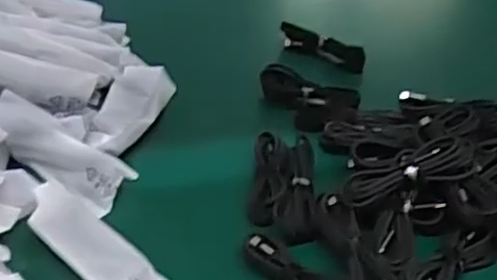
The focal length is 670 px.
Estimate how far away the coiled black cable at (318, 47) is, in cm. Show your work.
Edge pixels: (280, 30), (365, 58)
Real size ≈ 10.5 cm
Size in the image = sqrt((365 - 280)^2 + (58 - 30)^2) = 89 px
Depth = focal length * real size / size in the image = 670 * 10.5 / 89 = 79.0 cm
